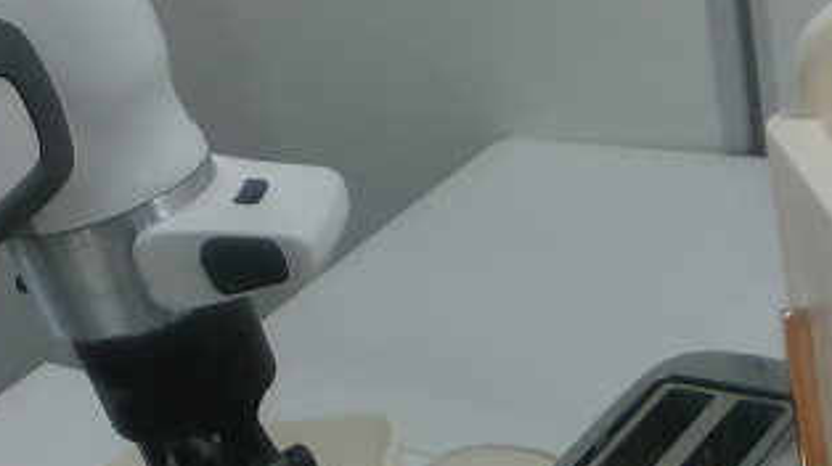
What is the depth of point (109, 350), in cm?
64.4
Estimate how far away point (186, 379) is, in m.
0.64
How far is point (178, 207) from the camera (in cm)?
60.9
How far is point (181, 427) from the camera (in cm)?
64.9
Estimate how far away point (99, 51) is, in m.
0.57
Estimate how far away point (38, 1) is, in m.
0.56
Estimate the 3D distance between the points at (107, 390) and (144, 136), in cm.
11.0
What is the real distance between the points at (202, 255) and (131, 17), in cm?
9.0
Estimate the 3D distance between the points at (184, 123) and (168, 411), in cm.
11.4
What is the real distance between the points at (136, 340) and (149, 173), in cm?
8.1
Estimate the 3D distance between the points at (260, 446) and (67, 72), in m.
0.17
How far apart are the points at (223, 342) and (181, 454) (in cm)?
7.6
